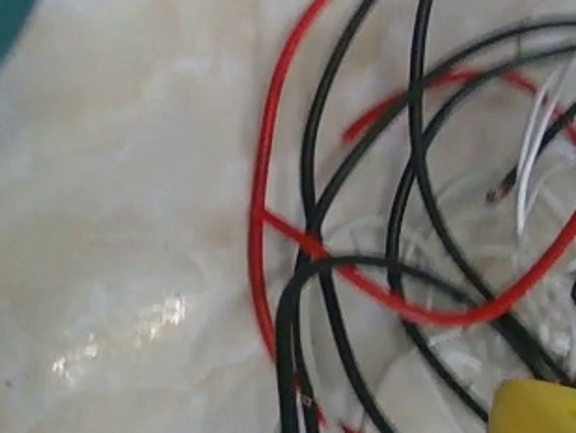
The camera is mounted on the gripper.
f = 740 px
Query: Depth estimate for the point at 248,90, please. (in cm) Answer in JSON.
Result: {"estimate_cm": 18.3}
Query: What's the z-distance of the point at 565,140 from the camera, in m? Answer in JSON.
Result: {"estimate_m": 0.218}
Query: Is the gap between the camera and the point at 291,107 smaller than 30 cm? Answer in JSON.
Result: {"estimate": true}
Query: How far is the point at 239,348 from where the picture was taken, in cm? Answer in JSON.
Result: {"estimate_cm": 16.9}
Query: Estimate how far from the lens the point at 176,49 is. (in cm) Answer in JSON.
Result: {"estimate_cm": 17.8}
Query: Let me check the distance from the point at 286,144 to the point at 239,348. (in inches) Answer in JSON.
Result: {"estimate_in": 2.0}
